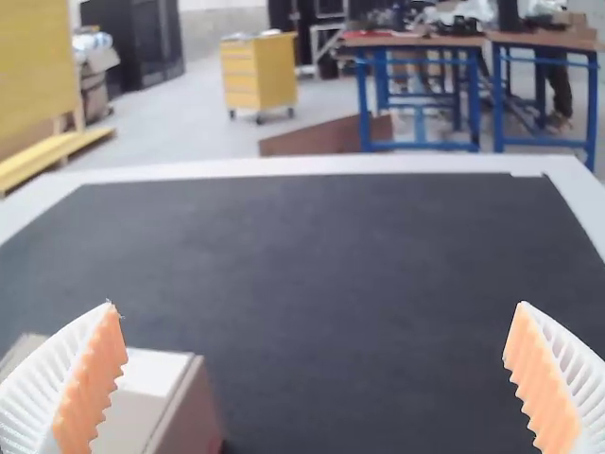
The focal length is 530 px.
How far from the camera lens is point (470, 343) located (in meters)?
0.470

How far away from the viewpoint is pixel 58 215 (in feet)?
3.008

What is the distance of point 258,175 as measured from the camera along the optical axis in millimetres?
1000

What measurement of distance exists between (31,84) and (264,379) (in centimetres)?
416.5

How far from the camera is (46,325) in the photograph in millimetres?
553

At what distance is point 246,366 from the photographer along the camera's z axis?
1.553 ft

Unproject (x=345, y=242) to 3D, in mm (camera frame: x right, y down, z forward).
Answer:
(48, 6, 696)

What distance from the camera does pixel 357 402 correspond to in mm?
416

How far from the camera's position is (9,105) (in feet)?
11.099

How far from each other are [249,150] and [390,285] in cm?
287.0

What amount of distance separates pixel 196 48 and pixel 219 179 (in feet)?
21.551

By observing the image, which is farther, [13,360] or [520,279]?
[520,279]

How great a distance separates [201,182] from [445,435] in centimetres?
75.9

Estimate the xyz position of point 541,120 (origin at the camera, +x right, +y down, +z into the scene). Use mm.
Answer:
(1673, -852, 3339)

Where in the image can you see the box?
(151,397)

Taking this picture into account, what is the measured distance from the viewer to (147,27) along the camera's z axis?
5.827m

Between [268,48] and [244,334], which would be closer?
[244,334]

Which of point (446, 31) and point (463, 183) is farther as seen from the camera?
point (446, 31)
